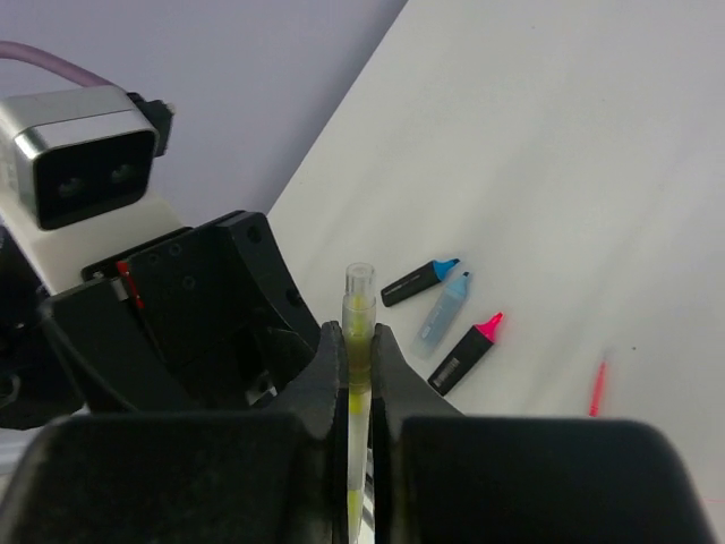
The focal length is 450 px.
The spot at (415, 151) is how far from the camera?
Approximately 58.3 centimetres

Seen from the camera, which is farther off, the spot at (391, 154) or the spot at (497, 137)?
The spot at (391, 154)

In this picture, how far from the camera is the spot at (340, 362)?
Approximately 10.8 centimetres

Let me know the depth of the spot at (504, 190).
Approximately 48.2 centimetres

Let me know the depth of the spot at (487, 380).
Approximately 41.6 centimetres

Please tell me the depth of the spot at (614, 159) as seen from the camera.
Approximately 42.5 centimetres

